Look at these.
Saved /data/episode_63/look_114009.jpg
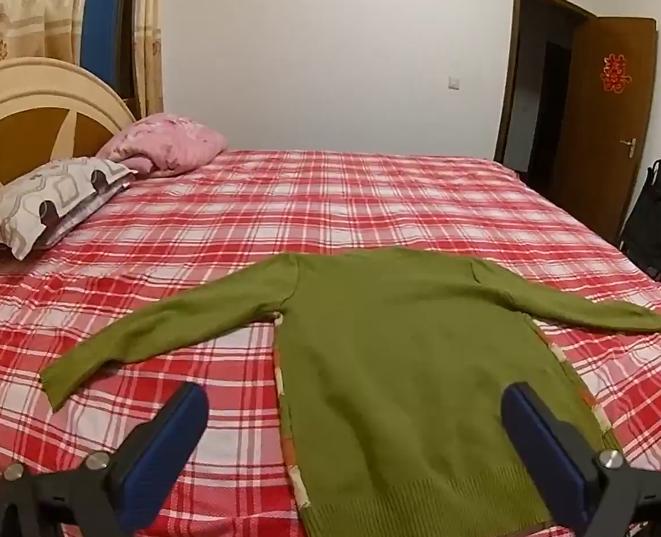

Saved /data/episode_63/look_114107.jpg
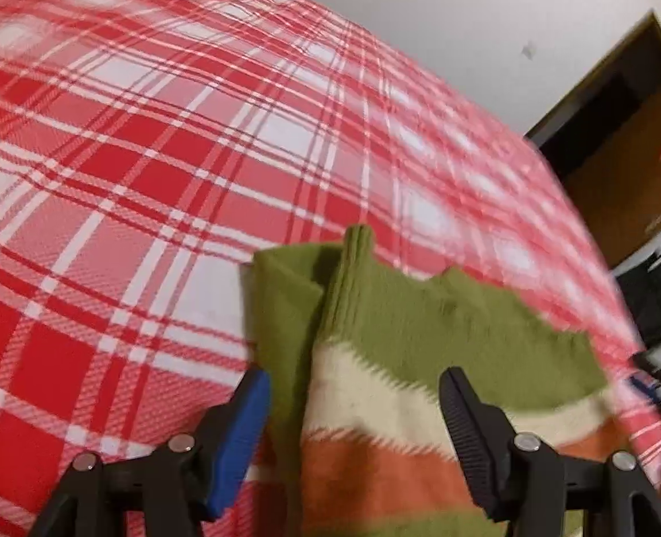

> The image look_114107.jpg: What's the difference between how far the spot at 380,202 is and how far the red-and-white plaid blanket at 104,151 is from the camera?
approx. 0.12 meters
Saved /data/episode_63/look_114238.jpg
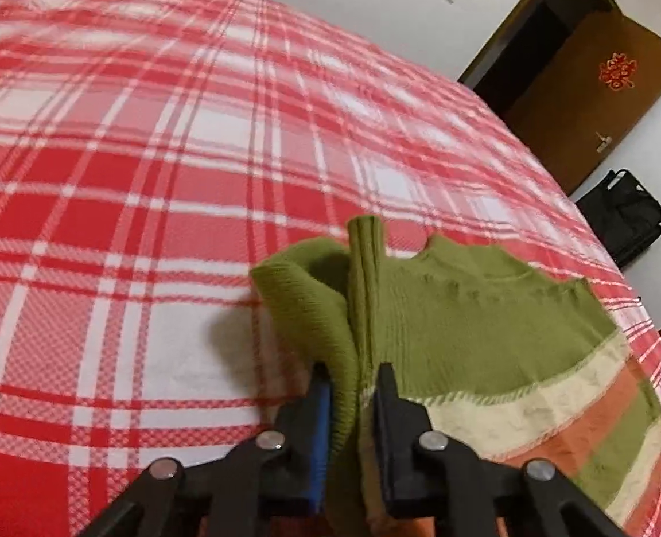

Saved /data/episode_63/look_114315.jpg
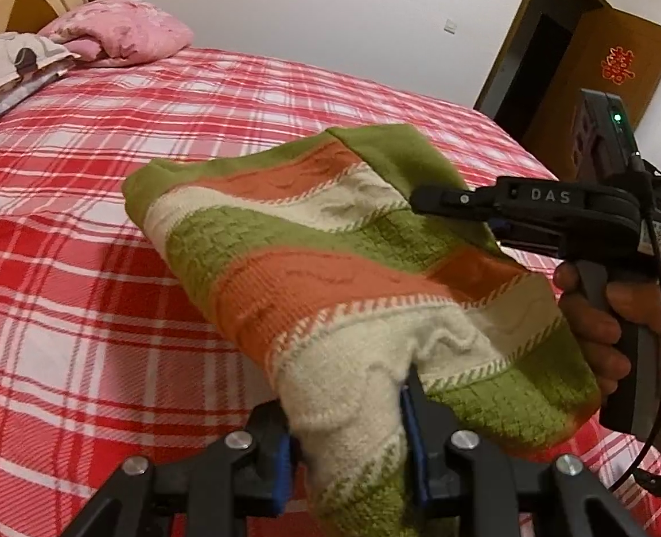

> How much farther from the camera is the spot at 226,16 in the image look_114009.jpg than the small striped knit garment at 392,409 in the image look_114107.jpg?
1.58 meters
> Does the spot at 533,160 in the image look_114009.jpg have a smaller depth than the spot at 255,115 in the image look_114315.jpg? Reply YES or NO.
NO
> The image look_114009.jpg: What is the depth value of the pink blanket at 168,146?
approx. 1.12 meters
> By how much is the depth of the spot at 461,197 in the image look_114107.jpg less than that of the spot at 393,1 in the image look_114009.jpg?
1.39 meters
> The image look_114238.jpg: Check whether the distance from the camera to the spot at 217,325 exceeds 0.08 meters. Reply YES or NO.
YES
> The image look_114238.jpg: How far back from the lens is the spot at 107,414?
approx. 0.09 meters
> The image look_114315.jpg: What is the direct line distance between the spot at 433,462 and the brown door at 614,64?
approx. 3.04 meters
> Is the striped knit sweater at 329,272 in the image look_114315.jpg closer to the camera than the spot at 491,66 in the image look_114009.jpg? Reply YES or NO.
YES
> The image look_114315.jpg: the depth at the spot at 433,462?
approx. 0.07 meters
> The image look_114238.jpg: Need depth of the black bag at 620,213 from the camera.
approx. 1.59 meters
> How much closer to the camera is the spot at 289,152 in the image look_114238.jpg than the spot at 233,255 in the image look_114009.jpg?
0.39 meters
